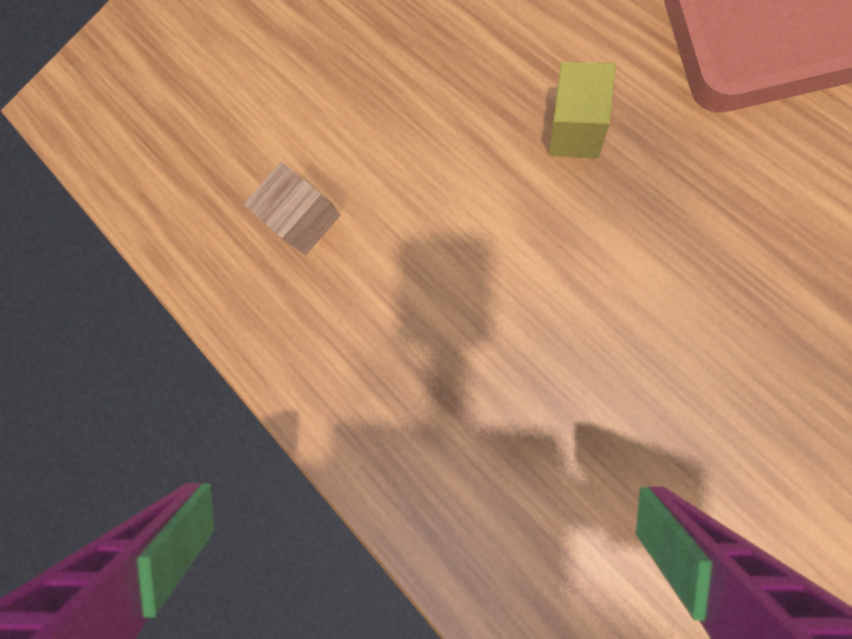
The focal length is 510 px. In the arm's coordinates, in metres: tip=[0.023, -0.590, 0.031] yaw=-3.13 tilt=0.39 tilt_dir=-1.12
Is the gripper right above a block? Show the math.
Block: at (292, 208)
Spot straight below the gripper: (459, 470)
Error right in the picture ~ -0.066 m
Error up in the picture ~ 0.106 m
Picture right, in the arm's axes = (cos(yaw), sin(yaw)) = (cos(-3.13), sin(-3.13)) = (-1.000, -0.012)
Picture up, in the arm's axes = (-sin(yaw), cos(yaw)) = (0.012, -1.000)
Move = error right * picture right + error up * picture up = -0.066 * (-1.000, -0.012) + 0.106 * (0.012, -1.000) = (0.067, -0.105) m
Goal = tip + move = (0.023, -0.590) + (0.067, -0.105) = (0.090, -0.695) m
Length of the move = sqrt(0.067**2 + (-0.105)**2) = 0.125 m
Lined up (within 0.02 m)? 0.125 >= 0.02, so no
